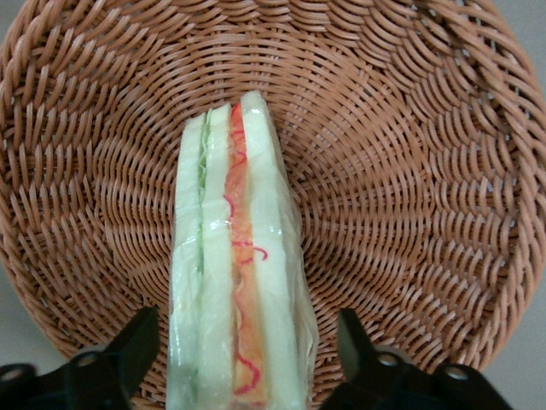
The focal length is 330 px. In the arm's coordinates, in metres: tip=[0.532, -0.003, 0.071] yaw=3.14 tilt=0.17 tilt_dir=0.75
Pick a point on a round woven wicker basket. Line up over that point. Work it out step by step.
Round woven wicker basket: at (409, 171)
Going straight down, the gripper lands at: (250, 315)
Error right in the image ≈ 0.085 m
Error up in the image ≈ 0.063 m
Image right, in the arm's axes = (cos(yaw), sin(yaw)) = (cos(3.14), sin(3.14)) = (-1.000, 0.002)
Image up, in the arm's axes = (-sin(yaw), cos(yaw)) = (-0.002, -1.000)
Move = error right · image right + error up · image up = 0.085 · (-1.000, 0.002) + 0.063 · (-0.002, -1.000) = (-0.085, -0.063) m
Target = tip + move = (0.532, -0.003) + (-0.085, -0.063) = (0.447, -0.066) m
Distance to move = √((-0.085)² + (-0.063)²) = 0.106 m
Already lined up (within 0.02 m)? 0.106 ≥ 0.02, so no
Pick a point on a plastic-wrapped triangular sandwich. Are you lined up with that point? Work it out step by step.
Plastic-wrapped triangular sandwich: at (235, 255)
Going straight down, the gripper lands at: (250, 315)
Error right in the image ≈ -0.002 m
Error up in the image ≈ 0.041 m
Image right, in the arm's axes = (cos(yaw), sin(yaw)) = (cos(3.14), sin(3.14)) = (-1.000, 0.002)
Image up, in the arm's axes = (-sin(yaw), cos(yaw)) = (-0.002, -1.000)
Move = error right · image right + error up · image up = -0.002 · (-1.000, 0.002) + 0.041 · (-0.002, -1.000) = (0.002, -0.041) m
Target = tip + move = (0.532, -0.003) + (0.002, -0.041) = (0.534, -0.044) m
Distance to move = √(0.002² + (-0.041)²) = 0.041 m
Lined up (within 0.02 m)? 0.041 ≥ 0.02, so no
